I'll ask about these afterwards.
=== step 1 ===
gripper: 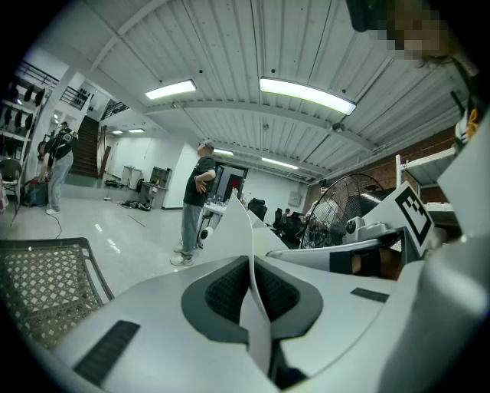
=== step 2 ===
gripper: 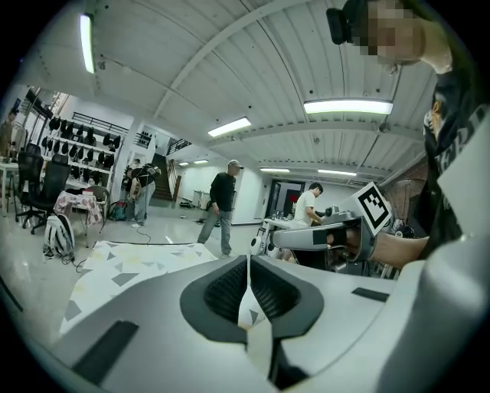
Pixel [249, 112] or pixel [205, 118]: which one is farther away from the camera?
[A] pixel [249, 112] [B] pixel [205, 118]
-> B
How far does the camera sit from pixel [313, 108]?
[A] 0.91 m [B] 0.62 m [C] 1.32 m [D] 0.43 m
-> C
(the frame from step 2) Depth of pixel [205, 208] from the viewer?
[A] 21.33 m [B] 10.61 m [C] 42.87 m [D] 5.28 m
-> D
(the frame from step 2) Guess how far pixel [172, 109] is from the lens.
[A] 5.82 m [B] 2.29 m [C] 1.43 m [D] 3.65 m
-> B
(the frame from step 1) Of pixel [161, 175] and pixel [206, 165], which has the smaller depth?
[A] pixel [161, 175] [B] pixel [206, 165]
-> B
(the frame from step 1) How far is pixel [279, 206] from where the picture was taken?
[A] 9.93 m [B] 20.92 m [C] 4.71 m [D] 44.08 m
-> C
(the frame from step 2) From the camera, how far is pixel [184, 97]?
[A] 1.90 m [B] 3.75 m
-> A
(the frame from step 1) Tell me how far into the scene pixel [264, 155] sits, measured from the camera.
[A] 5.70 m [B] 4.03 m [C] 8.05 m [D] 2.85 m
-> B
